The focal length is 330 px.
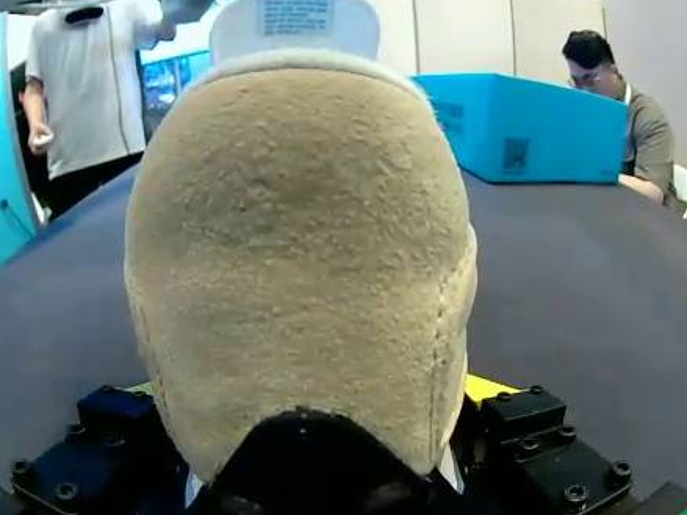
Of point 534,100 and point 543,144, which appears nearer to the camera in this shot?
point 534,100

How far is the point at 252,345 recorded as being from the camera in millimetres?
54

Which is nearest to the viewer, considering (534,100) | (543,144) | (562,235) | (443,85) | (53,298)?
(53,298)

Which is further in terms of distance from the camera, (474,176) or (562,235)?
(474,176)

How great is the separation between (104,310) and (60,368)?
0.059 m

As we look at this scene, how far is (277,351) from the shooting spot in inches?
2.14

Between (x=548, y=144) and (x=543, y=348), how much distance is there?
13.62 inches

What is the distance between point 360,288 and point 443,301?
17mm

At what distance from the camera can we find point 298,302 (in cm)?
5.4

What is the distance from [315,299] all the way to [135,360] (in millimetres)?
149

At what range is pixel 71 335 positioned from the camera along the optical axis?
0.518 feet

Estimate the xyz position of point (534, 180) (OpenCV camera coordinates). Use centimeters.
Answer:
(26.4, -10.4, 39.1)

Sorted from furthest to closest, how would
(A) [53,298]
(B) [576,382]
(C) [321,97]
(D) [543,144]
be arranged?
(D) [543,144] > (A) [53,298] > (B) [576,382] > (C) [321,97]

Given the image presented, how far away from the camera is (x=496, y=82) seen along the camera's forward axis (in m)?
0.325

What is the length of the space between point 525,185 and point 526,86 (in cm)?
13.0

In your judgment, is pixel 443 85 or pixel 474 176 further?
pixel 443 85

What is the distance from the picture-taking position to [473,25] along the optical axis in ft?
5.912

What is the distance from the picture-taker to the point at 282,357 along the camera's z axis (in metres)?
0.054

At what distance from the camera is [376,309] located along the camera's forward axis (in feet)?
0.184

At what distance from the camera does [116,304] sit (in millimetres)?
190

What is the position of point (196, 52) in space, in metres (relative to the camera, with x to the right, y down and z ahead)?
(-0.795, -1.138, 1.434)

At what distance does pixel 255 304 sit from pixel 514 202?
34.8 cm

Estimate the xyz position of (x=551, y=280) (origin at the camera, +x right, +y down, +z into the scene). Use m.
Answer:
(0.146, 0.017, 0.197)
